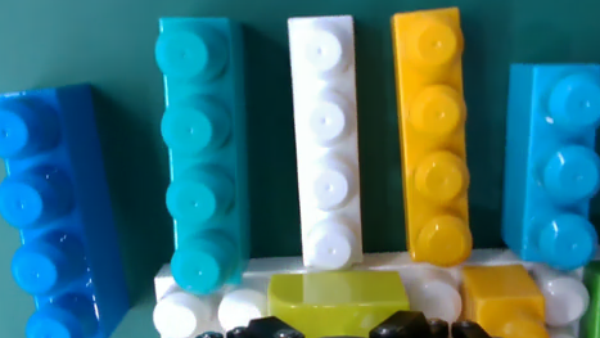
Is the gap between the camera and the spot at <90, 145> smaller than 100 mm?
no
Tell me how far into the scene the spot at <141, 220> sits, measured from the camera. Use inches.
12.9
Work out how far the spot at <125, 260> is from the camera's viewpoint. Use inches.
13.0
